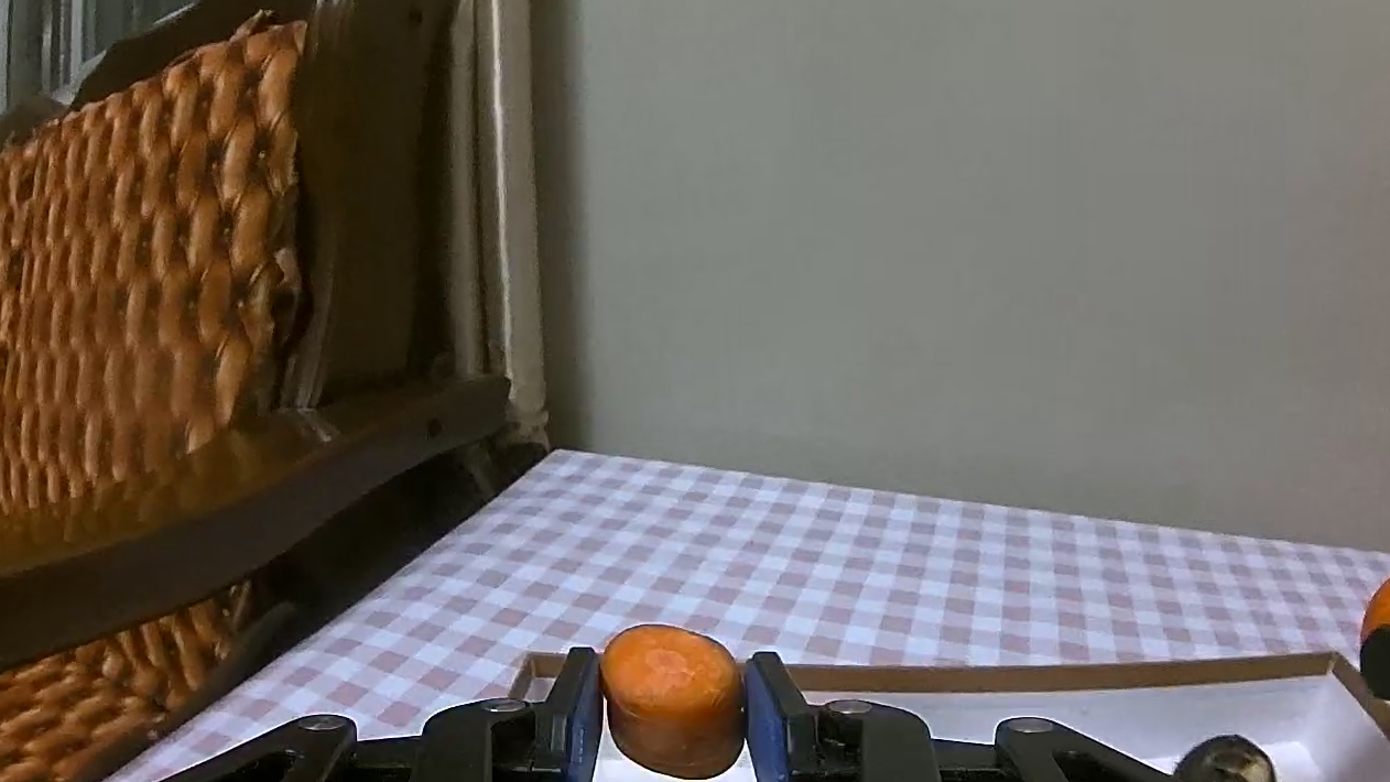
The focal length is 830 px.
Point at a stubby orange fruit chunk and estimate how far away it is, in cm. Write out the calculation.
Position in the image: (673, 712)
Edge pixels: (672, 626), (672, 777)
Size in pixels = 777 - 626 = 151 px
Actual size ≈ 2.7 cm
Depth = focal length * actual size / size in pixels = 830 * 2.7 / 151 = 14.8 cm
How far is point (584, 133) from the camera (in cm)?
59.5
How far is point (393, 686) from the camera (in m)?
0.337
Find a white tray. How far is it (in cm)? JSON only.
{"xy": [1117, 709], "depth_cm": 26.2}
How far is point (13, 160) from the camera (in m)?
0.663
